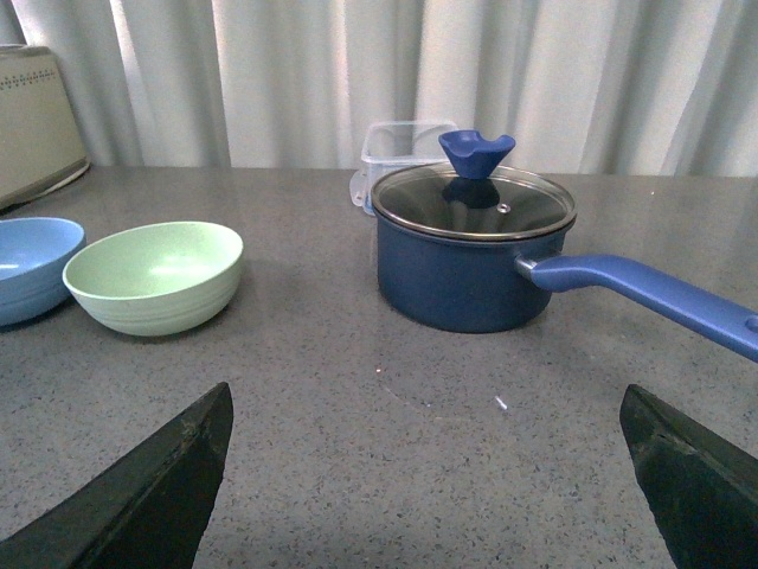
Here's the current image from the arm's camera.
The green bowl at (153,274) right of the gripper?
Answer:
No
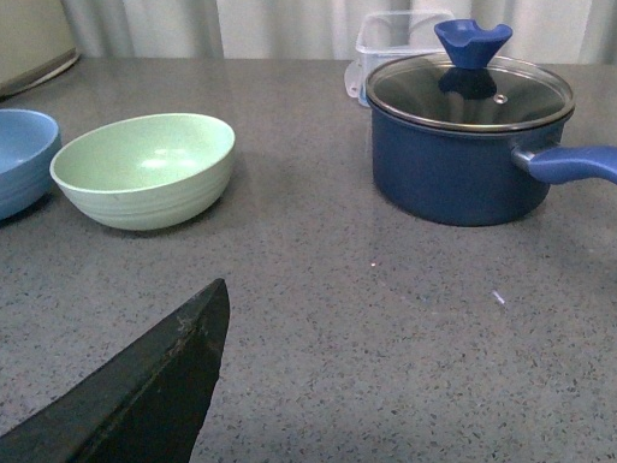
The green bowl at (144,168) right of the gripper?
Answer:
No
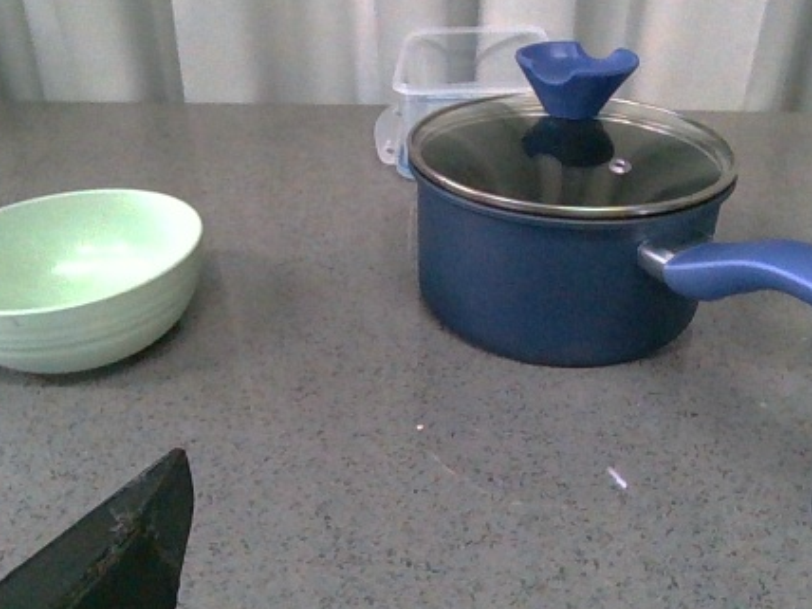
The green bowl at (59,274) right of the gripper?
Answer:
No
